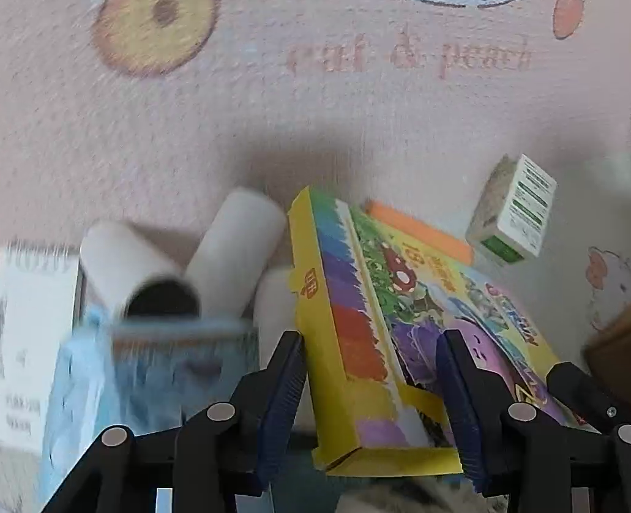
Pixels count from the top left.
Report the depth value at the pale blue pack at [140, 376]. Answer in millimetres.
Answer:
114
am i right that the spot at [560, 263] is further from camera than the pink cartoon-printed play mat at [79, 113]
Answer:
Yes
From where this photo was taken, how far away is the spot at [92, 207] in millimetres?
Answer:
201
